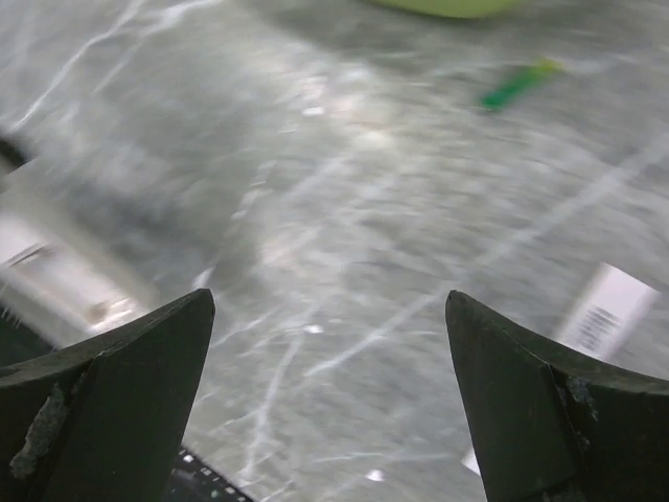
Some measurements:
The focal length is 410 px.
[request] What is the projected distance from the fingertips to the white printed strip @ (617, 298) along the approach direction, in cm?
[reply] 4.8 cm
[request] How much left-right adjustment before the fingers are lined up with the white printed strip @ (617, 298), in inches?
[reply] 6.4 in right
